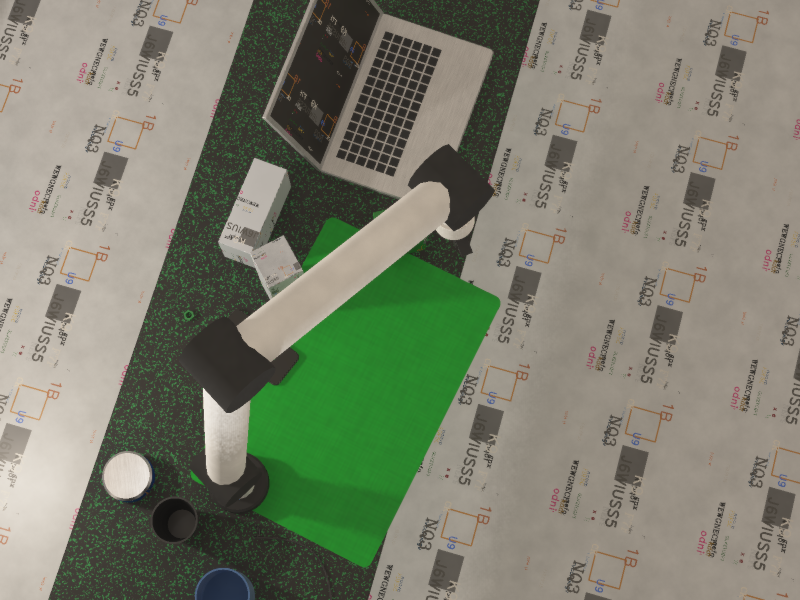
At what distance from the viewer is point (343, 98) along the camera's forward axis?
8.029ft

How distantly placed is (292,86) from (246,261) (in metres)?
0.319

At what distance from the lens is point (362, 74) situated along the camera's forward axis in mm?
2476

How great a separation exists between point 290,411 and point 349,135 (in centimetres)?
51.5

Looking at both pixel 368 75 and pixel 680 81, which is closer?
pixel 368 75

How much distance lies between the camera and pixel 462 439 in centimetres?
300.8

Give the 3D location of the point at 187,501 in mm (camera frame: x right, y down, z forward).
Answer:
(-351, 332, 2214)

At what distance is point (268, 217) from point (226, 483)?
507 millimetres

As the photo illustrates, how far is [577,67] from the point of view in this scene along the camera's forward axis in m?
3.222

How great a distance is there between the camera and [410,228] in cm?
170.9

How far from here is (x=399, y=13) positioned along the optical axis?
251.8 cm

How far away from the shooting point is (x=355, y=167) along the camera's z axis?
7.983 ft

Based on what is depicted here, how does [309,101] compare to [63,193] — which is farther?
[63,193]

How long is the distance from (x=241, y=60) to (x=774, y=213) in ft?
4.448

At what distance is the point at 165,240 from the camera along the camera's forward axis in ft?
10.222

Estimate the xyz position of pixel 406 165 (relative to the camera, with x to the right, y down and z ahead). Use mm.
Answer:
(12, -244, 2434)

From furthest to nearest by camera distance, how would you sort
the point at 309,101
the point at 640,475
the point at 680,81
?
the point at 680,81 → the point at 640,475 → the point at 309,101
